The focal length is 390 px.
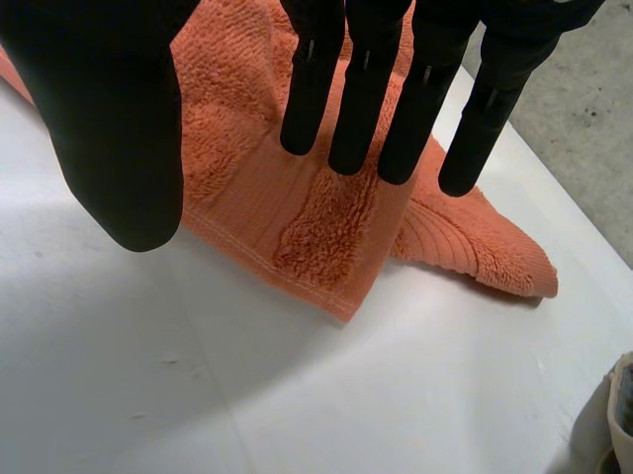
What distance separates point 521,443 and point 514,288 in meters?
0.08

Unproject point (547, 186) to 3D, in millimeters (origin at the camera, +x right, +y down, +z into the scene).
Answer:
(280, -57, 462)

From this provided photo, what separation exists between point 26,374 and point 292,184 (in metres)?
0.10

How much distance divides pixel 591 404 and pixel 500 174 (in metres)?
0.22

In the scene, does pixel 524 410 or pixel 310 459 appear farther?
pixel 524 410

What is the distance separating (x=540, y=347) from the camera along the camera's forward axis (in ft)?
0.74

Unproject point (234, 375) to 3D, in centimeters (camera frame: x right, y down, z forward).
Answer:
(-2.3, 4.3, 11.6)

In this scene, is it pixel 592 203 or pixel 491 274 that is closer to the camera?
pixel 491 274

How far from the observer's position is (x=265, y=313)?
5.28 inches

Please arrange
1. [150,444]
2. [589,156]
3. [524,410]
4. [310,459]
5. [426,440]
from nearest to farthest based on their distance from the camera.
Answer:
[150,444], [310,459], [426,440], [524,410], [589,156]

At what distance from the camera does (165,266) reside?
0.12m

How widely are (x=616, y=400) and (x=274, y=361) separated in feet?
0.67

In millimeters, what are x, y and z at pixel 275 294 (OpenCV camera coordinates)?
(-14, 22, 141)

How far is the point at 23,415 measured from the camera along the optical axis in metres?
0.09

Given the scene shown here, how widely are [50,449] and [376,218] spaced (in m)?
0.12

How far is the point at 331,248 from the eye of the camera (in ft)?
0.49

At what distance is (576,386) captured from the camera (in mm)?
225

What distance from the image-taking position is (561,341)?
0.25 meters

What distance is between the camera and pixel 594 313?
308mm

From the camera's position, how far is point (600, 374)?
25.2 cm

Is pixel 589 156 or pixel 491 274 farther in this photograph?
pixel 589 156

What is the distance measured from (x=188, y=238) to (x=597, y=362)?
279 mm

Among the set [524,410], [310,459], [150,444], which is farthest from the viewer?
[524,410]
